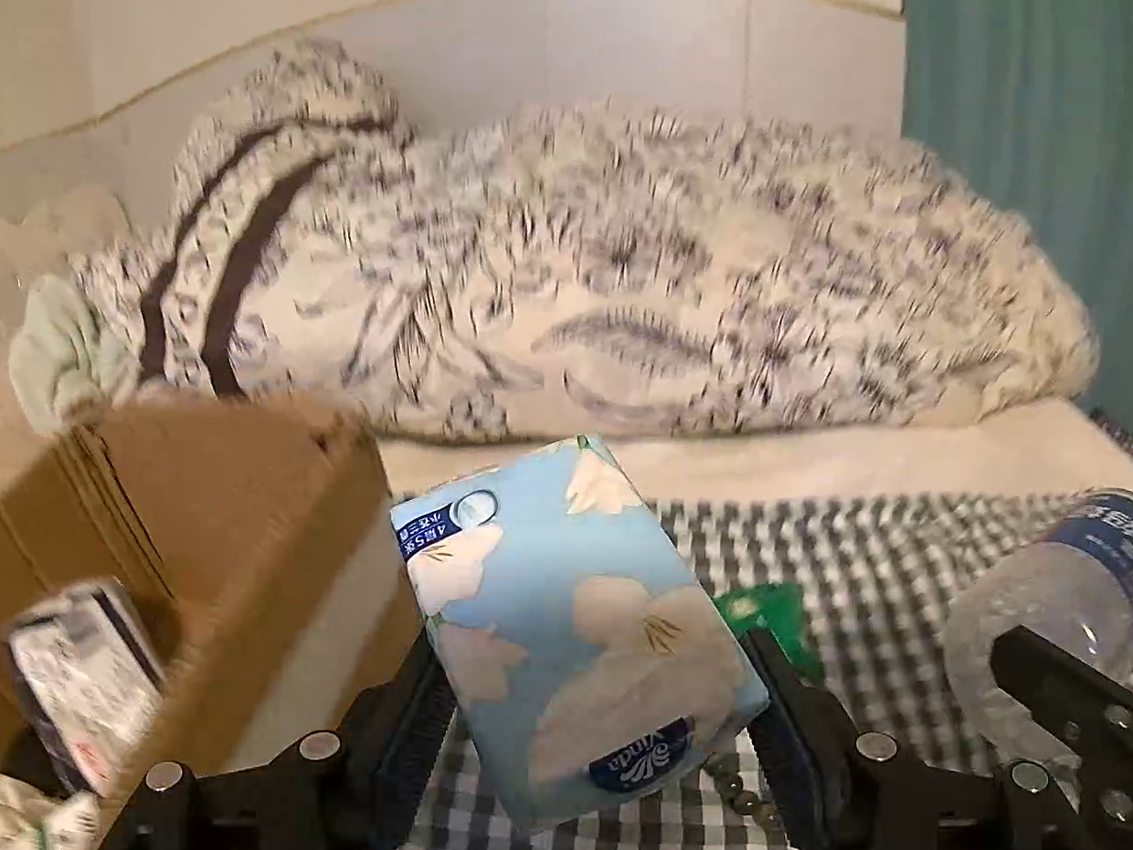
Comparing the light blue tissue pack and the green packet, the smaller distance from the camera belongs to the light blue tissue pack.
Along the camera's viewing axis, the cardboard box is 25.1 cm out.
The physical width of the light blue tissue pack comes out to 4.8 cm.
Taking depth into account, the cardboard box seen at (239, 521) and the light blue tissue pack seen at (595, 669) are 24.4 cm apart.
